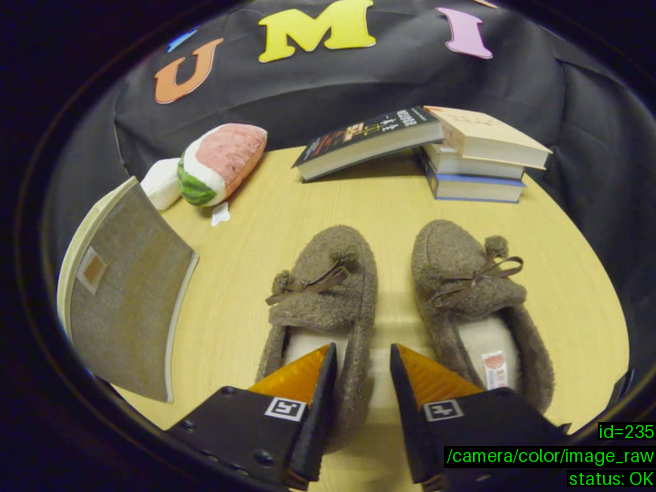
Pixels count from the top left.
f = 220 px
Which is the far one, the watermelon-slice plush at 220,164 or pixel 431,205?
the watermelon-slice plush at 220,164
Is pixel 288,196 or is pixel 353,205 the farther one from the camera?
pixel 288,196
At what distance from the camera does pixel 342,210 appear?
about 31.1 centimetres
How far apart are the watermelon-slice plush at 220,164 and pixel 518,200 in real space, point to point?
about 52.4 centimetres
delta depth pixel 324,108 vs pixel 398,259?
about 29.6 centimetres
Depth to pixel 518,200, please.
about 25.9 centimetres
